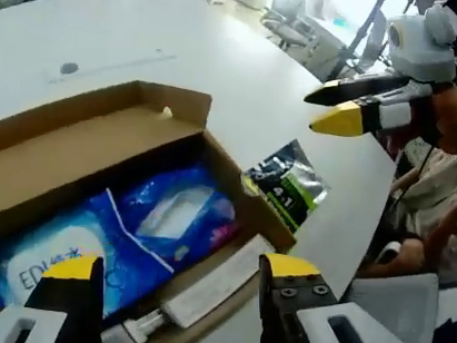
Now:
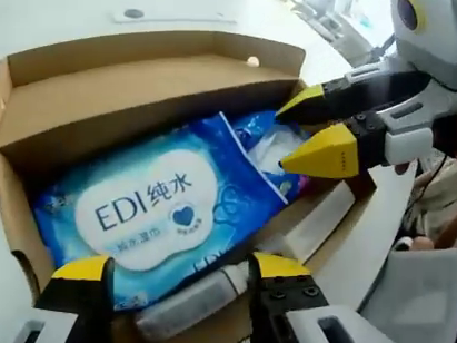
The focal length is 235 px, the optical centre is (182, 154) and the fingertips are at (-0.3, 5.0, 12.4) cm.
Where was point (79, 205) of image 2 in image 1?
[9, 269]
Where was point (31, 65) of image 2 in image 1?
out of view
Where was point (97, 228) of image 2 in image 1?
[21, 288]
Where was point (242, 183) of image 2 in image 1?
[129, 253]
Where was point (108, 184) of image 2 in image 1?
[27, 253]
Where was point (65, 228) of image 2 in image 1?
[1, 285]
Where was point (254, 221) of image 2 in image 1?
[140, 286]
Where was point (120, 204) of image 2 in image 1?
[34, 270]
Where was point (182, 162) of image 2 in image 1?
[78, 236]
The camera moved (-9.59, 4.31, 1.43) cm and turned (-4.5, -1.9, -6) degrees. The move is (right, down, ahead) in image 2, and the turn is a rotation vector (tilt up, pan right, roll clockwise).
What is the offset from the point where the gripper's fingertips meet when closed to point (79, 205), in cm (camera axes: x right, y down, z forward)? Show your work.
In image 1: (9, 269)
Lens distortion: too large to triangulate
Depth: about 15.9 cm
Right of the camera: about -7.6 cm
Down from the camera: about 3.8 cm
Offset = (right, down, depth) - fingertips = (-7.6, 3.8, 15.9) - (-0.3, 5.0, 12.4) = (-7.3, -1.2, 3.5) cm
Between the fingers? no
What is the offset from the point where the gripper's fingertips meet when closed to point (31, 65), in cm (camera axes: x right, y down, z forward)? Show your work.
In image 1: out of view, so can't triangulate
Depth: about 21.0 cm
Right of the camera: about -16.9 cm
Down from the camera: about -9.9 cm
Offset = (right, down, depth) - fingertips = (-16.9, -9.9, 21.0) - (-0.3, 5.0, 12.4) = (-16.6, -14.9, 8.6) cm
Between the fingers? no
